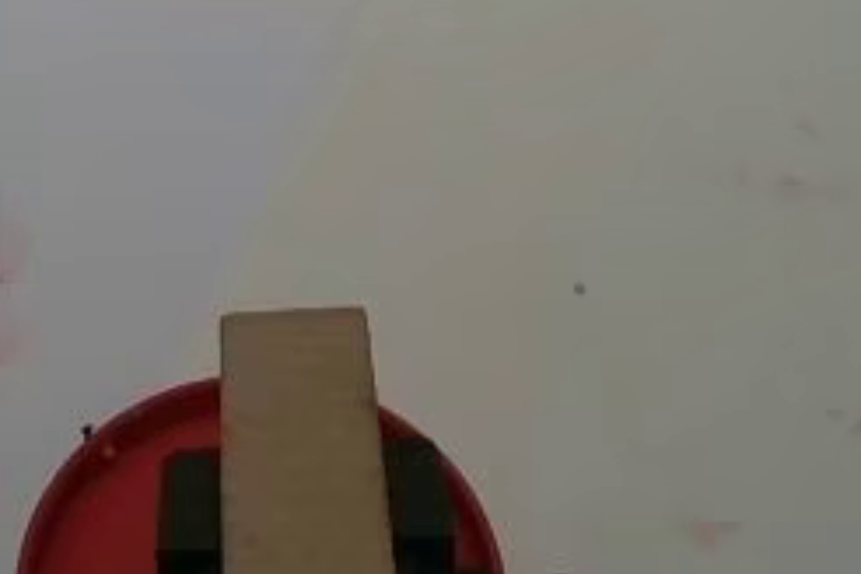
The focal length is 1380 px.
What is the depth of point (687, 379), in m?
0.220
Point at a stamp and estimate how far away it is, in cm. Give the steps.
Location: (306, 495)
Endpoints: (223, 543), (395, 536)
Apparent size = √((395 − 223)² + (543 − 536)²) = 172 px
Real size ≈ 1.8 cm
Depth = focal length × real size ÷ apparent size = 1380 × 1.8 ÷ 172 = 14.4 cm
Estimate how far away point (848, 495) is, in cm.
20.5
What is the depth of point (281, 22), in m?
0.277
